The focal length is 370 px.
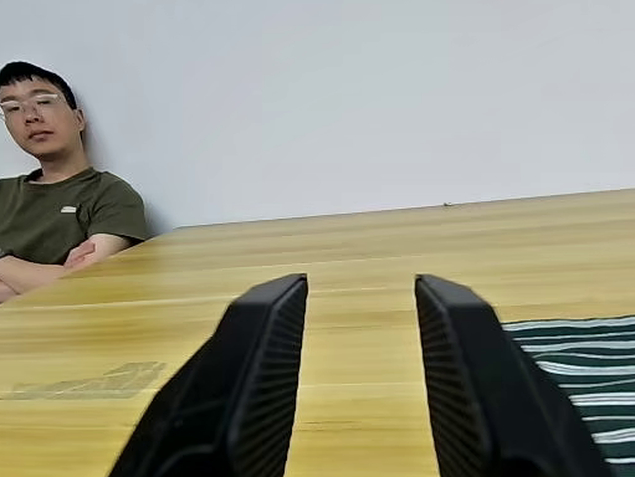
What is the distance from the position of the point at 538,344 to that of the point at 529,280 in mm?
138

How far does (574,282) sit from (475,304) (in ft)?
1.36

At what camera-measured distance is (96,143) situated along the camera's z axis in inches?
38.17

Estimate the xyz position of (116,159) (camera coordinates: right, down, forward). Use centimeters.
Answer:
(-48.8, -19.2, 96.9)

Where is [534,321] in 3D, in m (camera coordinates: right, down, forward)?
(0.204, 0.078, 0.337)

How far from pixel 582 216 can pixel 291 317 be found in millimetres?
699

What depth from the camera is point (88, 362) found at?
15.05 inches

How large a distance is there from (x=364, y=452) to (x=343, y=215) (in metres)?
0.63

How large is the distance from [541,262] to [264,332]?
491 mm

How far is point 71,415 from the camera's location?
30.7cm

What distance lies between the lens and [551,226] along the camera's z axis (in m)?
0.58

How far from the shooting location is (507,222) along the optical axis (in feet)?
2.08

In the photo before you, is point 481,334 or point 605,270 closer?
point 481,334

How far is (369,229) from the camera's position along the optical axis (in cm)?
70.7

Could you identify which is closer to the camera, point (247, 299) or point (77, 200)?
point (247, 299)

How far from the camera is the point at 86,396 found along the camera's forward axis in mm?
328

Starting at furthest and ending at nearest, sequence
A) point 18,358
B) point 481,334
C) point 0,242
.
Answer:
point 0,242 → point 18,358 → point 481,334

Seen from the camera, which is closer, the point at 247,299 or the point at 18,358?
the point at 247,299

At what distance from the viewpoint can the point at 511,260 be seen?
477mm

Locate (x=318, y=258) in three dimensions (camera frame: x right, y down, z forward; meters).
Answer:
(0.003, 0.032, 0.586)

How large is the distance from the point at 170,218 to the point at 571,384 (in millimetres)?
921

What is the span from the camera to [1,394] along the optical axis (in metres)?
0.34

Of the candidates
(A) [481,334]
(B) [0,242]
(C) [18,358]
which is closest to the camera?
(A) [481,334]
